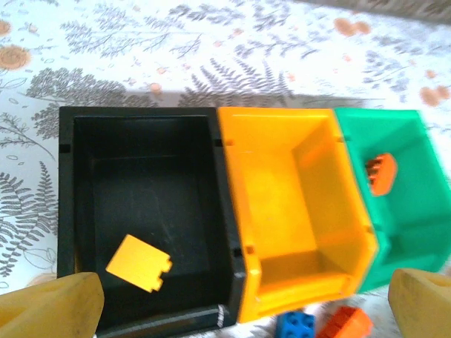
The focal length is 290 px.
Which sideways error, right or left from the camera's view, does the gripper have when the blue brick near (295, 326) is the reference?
left
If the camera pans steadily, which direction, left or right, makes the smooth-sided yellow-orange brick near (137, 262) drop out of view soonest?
right
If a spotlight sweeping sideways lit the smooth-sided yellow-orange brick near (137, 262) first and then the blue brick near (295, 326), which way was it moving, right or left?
right
